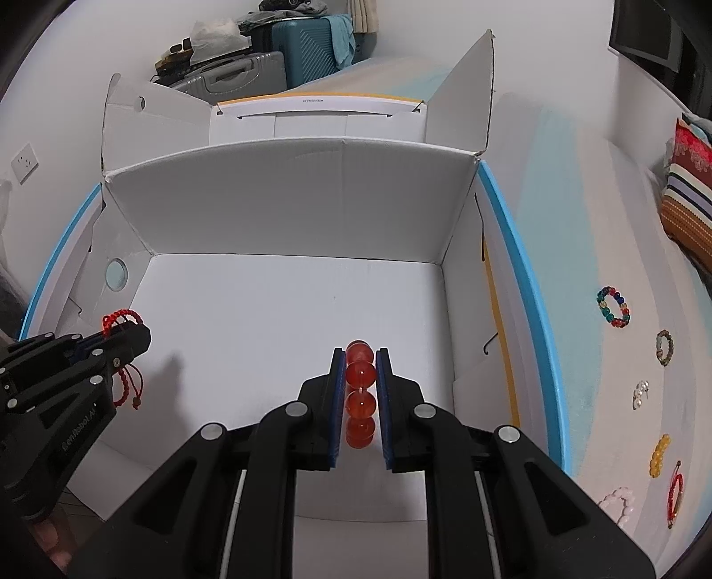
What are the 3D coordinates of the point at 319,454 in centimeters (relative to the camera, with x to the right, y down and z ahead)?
(-1.1, 4.2, 6.1)

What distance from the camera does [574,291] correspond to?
254 mm

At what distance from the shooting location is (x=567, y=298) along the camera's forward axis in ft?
0.808

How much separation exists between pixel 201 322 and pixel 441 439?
224 millimetres

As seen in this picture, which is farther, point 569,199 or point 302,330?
point 569,199

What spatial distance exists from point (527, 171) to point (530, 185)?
6.1 centimetres

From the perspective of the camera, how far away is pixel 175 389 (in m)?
0.180

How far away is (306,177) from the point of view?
18.2 centimetres

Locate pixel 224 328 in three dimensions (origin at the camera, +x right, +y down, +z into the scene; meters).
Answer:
(-0.119, 0.032, 0.213)

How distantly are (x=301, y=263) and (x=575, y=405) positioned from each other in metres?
0.292

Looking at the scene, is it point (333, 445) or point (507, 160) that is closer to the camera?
point (333, 445)

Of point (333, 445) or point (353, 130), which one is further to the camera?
point (353, 130)

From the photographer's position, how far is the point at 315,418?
0.074 m

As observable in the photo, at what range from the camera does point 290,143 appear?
0.160m

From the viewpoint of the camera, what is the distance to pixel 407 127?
13.63 inches

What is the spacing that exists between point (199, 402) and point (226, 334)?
6.3cm

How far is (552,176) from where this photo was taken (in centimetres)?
42.5
